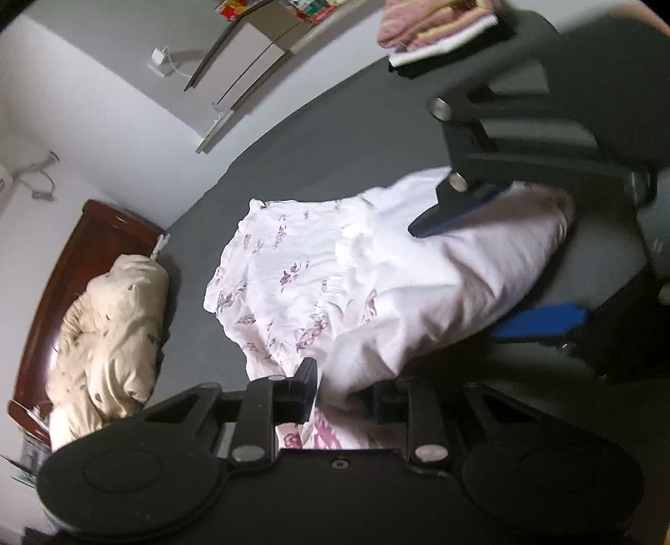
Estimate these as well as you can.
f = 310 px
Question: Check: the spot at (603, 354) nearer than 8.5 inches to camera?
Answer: Yes.

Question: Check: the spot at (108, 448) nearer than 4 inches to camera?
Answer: Yes.

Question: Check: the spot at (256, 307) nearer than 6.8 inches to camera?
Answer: No.

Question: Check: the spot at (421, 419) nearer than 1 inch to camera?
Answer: No.

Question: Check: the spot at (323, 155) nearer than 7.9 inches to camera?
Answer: No.

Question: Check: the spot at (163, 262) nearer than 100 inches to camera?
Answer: Yes.

